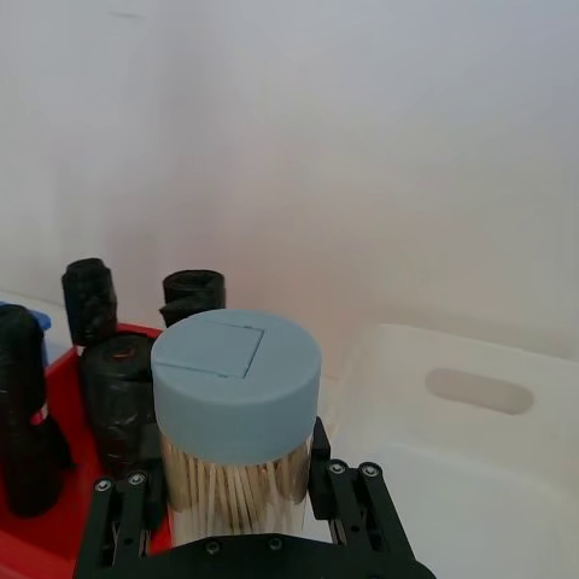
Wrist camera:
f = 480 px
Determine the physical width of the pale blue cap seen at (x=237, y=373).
4 centimetres
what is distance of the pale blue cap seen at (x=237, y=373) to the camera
12 centimetres
